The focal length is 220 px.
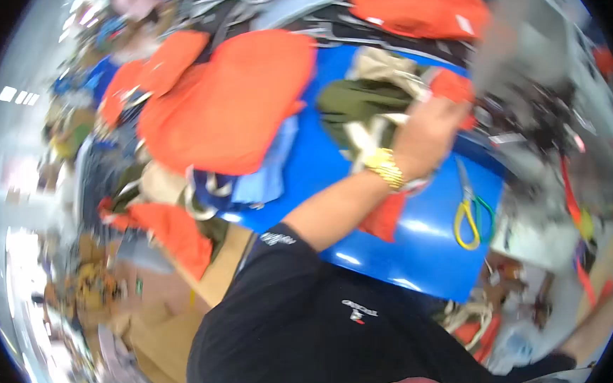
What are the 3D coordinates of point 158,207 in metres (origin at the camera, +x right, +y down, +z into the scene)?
(-0.521, 0.052, 0.637)

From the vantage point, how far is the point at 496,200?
364 mm

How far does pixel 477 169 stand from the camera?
367 millimetres

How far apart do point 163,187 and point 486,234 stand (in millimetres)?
901

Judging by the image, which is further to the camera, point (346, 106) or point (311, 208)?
point (346, 106)

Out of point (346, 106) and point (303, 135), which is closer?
point (346, 106)

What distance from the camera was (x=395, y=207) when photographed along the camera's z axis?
371 millimetres

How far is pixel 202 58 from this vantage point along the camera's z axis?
25.23 inches

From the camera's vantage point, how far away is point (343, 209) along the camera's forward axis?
319 mm

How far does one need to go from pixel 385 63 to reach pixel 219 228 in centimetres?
62.8

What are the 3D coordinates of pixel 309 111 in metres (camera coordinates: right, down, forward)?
(0.007, -0.180, 0.467)

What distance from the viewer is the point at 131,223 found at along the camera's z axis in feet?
2.185

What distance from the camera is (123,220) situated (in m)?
0.615

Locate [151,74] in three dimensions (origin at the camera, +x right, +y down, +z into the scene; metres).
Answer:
(-0.663, -0.504, 0.649)

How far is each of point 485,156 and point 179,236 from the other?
3.079ft

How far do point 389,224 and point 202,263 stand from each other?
0.627 meters

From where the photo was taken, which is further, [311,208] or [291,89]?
[291,89]

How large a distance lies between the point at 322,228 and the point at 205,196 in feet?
1.049

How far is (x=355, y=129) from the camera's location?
41.3 centimetres

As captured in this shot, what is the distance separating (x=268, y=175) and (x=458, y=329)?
0.961 m

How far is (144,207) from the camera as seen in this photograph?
64.8 cm
